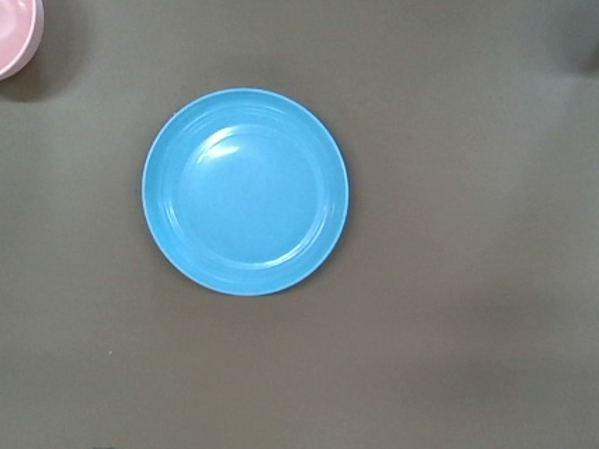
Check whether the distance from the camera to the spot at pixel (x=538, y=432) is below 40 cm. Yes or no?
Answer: No.
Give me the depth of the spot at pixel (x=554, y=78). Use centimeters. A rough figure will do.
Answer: 54
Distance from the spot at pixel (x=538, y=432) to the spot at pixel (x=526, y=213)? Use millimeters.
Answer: 239
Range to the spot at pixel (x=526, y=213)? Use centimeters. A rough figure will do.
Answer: 55
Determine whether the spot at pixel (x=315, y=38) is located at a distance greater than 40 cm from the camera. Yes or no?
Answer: Yes.
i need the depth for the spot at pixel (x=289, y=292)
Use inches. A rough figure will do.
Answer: 22
